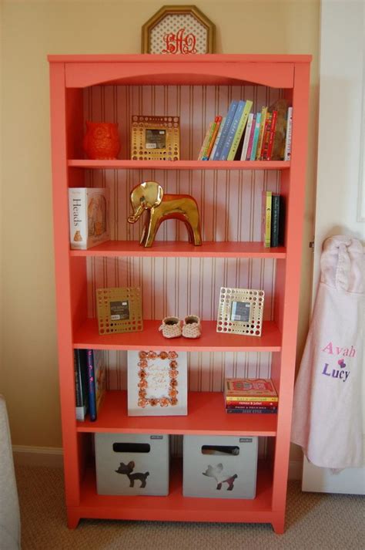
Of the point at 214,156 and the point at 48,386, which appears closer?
the point at 214,156

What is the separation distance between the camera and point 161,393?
77.8 inches

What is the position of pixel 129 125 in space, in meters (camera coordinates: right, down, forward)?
(-0.22, -0.61, 1.99)

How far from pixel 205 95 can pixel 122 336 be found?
40.0 inches

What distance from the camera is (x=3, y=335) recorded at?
7.32 ft

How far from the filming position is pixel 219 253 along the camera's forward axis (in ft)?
5.60

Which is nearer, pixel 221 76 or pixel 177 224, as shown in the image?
pixel 221 76

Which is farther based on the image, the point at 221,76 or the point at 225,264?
the point at 225,264

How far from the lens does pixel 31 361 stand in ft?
7.36

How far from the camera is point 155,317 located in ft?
6.95

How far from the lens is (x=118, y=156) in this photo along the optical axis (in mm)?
2002

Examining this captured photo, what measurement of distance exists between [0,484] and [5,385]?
2.79 feet

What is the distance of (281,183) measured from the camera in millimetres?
1972

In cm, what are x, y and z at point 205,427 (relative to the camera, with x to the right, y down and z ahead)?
(9, 59, 188)

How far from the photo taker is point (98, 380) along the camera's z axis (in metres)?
2.01

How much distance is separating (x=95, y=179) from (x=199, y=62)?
2.19 ft

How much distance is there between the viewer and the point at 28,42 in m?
1.99

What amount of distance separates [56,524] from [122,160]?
4.81 ft

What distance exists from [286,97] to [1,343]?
1.63 m

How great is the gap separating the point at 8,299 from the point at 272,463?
139cm

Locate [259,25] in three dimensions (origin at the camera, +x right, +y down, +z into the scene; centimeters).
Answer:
(31, -98, 192)
